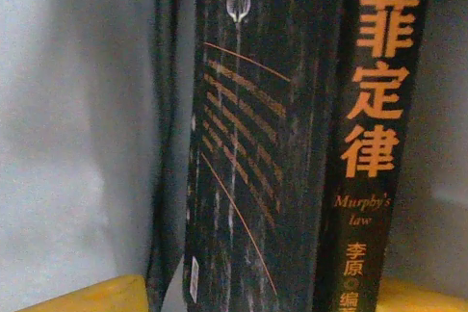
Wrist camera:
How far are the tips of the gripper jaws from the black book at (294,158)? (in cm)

The black book at (294,158) sits 4.3 cm from the gripper's fingertips.

